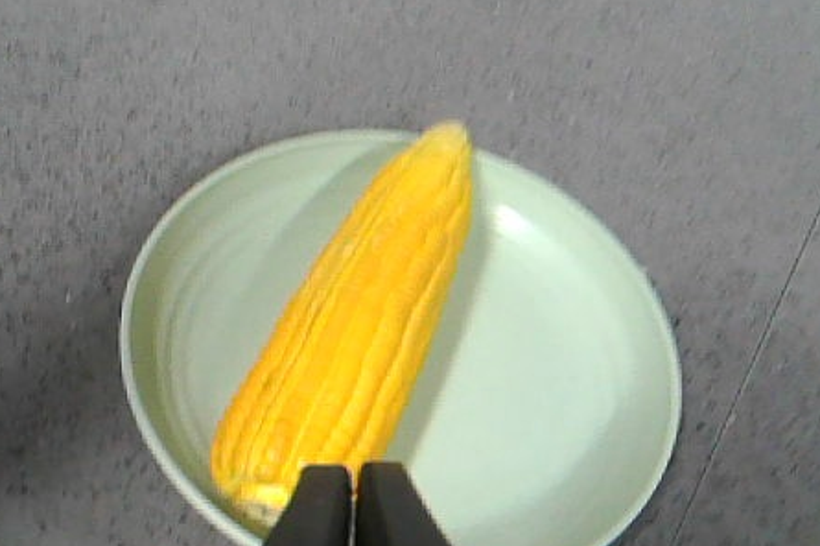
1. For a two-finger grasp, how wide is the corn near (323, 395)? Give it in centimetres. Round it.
5 centimetres
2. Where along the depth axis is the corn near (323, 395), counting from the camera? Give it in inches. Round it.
11 inches
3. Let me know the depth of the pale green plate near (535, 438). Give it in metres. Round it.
0.33 metres
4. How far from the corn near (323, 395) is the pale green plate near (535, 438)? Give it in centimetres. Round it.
9 centimetres
